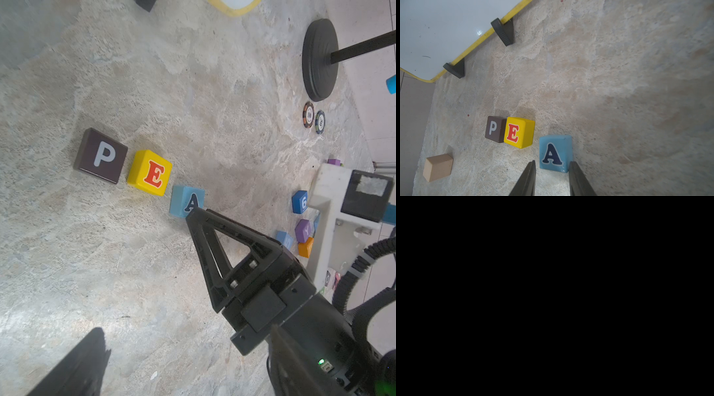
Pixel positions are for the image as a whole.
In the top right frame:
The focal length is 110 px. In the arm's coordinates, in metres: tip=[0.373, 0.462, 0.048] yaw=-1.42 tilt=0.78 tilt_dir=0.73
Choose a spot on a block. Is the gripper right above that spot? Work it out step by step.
Block: at (555, 152)
Where the gripper would land: (553, 166)
Offset right in the image: about 0.003 m
Offset up in the image: about 0.011 m
Image right, in the arm's axes = (cos(yaw), sin(yaw)) = (cos(-1.42), sin(-1.42)) = (0.150, -0.989)
Image up, in the arm's axes = (-sin(yaw), cos(yaw)) = (0.989, 0.150)
Move = offset right * image right + offset up * image up = 0.003 * (0.150, -0.989) + 0.011 * (0.989, 0.150) = (0.011, -0.001) m
Goal = tip + move = (0.373, 0.462) + (0.011, -0.001) = (0.384, 0.461) m
Length of the move = sqrt(0.011^2 + (-0.001)^2) = 0.011 m
Lined up (within 0.02 m)? 0.011 < 0.02, so yes
